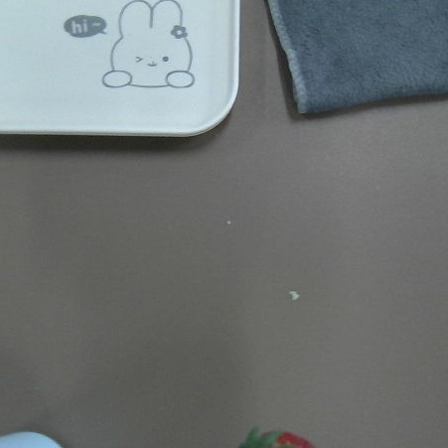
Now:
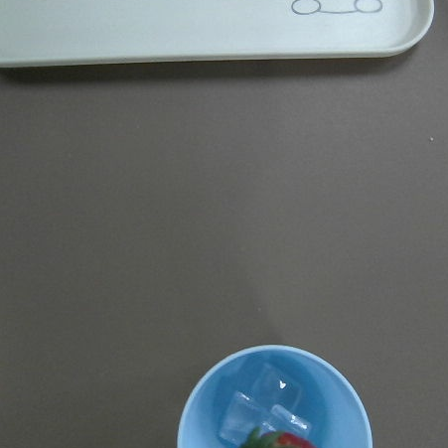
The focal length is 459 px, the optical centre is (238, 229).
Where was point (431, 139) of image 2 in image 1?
[229, 223]
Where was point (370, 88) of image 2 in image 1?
[173, 168]
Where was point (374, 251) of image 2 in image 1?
[157, 337]
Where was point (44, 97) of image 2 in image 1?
out of view
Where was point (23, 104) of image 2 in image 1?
out of view
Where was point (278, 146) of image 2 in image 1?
[75, 224]
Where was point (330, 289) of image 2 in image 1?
[108, 373]
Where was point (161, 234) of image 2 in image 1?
out of view
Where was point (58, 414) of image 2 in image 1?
out of view
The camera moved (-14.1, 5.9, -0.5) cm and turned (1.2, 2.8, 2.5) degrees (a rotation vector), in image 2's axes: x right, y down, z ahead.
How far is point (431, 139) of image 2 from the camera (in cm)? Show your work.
Same point in image 1: (229, 223)
Lens distortion: small
With the camera's turn undone = (229, 223) rotated by (-1.2, -2.8, -2.5) degrees = (206, 233)
Disparity in x = 206 - 431 = -225 px
Pixels from centre = 206 - 238 = -32 px
Depth = (focal length * move right - pixels from centre * move ahead) / disparity = (459 * (-14.1) - (-32) * (-0.5)) / (-225) = (-6471.9 - 16) / (-225) = -6487.9 / (-225) = 28.8 cm
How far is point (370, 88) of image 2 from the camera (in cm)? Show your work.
Same point in image 1: (173, 168)
Lens distortion: small
With the camera's turn undone = (173, 168) rotated by (-1.2, -2.8, -2.5) degrees = (148, 181)
Disparity in x = 148 - 370 = -222 px
Pixels from centre = 148 - 238 = -90 px
Depth = (focal length * move right - pixels from centre * move ahead) / disparity = (459 * (-14.1) - (-90) * (-0.5)) / (-222) = (-6471.9 - 45) / (-222) = -6516.9 / (-222) = 29.4 cm
